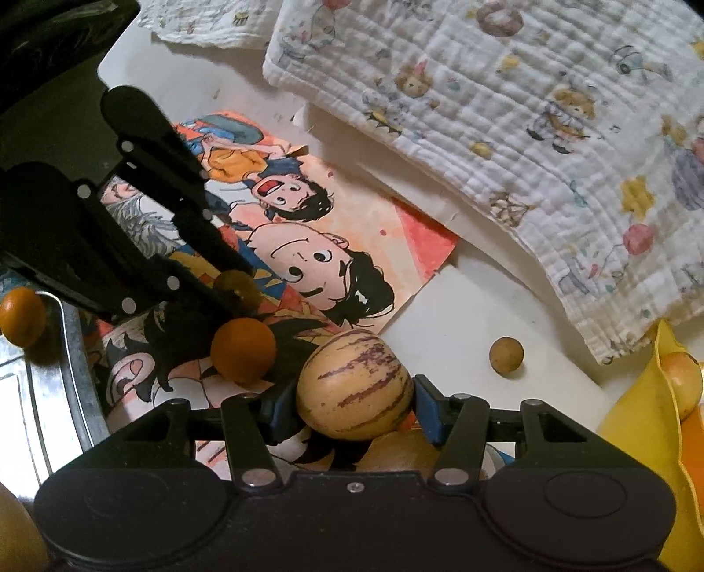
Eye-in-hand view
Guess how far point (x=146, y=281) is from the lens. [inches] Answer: 4.9 inches
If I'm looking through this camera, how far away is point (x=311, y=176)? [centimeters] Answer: 33.5 centimeters
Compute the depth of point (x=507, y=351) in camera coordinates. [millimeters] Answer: 224 millimeters
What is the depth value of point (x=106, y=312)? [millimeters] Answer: 105 millimeters
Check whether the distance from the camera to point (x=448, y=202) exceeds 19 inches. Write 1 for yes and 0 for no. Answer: 0
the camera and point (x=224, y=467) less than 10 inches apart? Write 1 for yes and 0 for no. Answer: 1
